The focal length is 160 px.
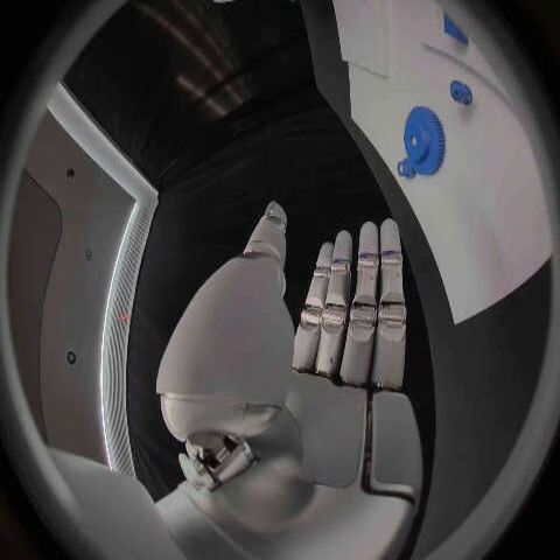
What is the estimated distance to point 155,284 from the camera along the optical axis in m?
0.95

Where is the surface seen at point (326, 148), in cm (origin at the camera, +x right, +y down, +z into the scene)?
(26.7, -63.7, 80.9)

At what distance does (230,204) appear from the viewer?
2.962ft

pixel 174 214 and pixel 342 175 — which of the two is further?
pixel 174 214

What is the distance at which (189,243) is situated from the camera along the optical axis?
93.0cm

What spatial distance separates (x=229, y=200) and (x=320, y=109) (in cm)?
93.7

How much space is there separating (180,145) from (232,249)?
119.8 centimetres

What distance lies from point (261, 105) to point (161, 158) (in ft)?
3.46

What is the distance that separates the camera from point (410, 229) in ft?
0.58

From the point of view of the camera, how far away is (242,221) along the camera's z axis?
32.82 inches

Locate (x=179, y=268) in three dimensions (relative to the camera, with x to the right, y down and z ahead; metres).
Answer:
(-0.661, -0.062, 0.900)

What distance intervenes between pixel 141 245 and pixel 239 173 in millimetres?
1090

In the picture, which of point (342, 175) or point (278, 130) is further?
point (278, 130)

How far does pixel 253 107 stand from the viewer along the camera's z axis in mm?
1068

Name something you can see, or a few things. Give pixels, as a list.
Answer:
- gear [424, 141]

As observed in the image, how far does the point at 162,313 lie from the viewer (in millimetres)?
851

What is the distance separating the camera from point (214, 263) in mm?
813
